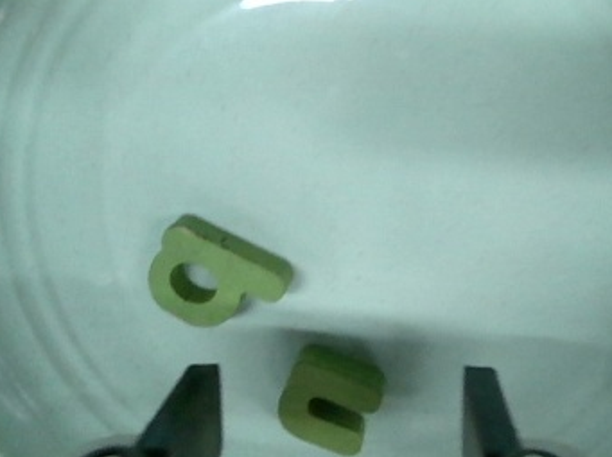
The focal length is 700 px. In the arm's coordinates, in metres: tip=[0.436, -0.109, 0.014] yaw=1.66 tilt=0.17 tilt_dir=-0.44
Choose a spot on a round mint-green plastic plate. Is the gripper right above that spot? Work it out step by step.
Round mint-green plastic plate: at (343, 8)
Spot straight below the gripper: (345, 400)
Offset right in the picture ≈ 0.003 m
Offset up in the picture ≈ 0.096 m
Picture right, in the arm's axes = (cos(yaw), sin(yaw)) = (cos(1.66), sin(1.66)) = (-0.089, 0.996)
Picture up, in the arm's axes = (-sin(yaw), cos(yaw)) = (-0.996, -0.089)
Move = offset right × picture right + offset up × picture up = 0.003 × (-0.089, 0.996) + 0.096 × (-0.996, -0.089) = (-0.096, -0.006) m
Goal = tip + move = (0.436, -0.109) + (-0.096, -0.006) = (0.340, -0.115) m
Distance to move = √((-0.096)² + (-0.006)²) = 0.096 m
Lined up (within 0.02 m)? 0.096 ≥ 0.02, so no
